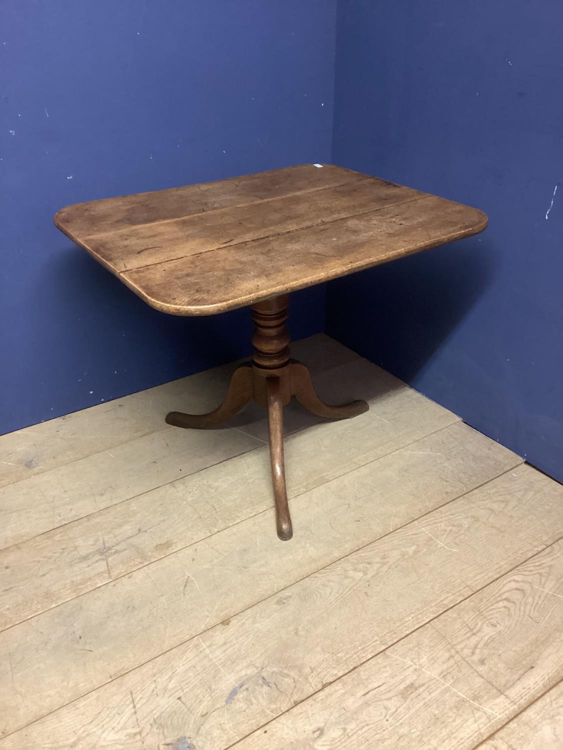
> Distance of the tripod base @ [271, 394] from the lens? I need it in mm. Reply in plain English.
The camera sees the tripod base @ [271, 394] at a depth of 2446 millimetres.
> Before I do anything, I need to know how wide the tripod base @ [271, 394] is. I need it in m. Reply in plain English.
The span of the tripod base @ [271, 394] from edge to edge is 0.589 metres.
